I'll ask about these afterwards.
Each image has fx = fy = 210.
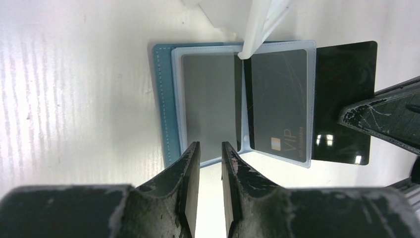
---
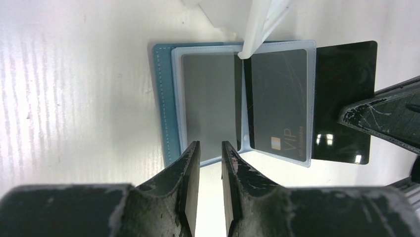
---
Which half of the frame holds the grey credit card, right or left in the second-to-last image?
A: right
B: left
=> A
